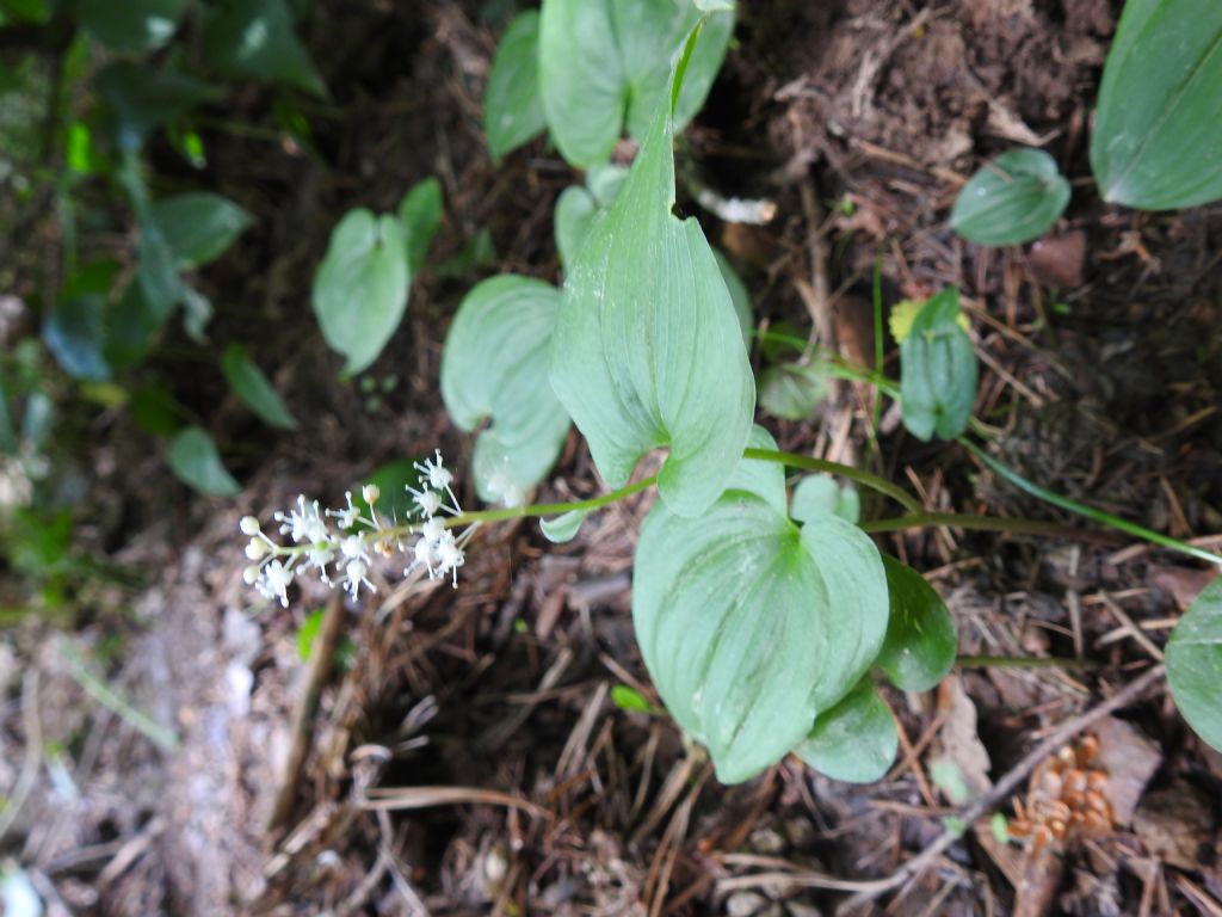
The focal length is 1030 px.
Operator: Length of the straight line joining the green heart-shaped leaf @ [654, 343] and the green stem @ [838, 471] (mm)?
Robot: about 33 mm
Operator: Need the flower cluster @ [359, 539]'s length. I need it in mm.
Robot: about 27 mm
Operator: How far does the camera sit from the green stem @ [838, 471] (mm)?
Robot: about 134 mm
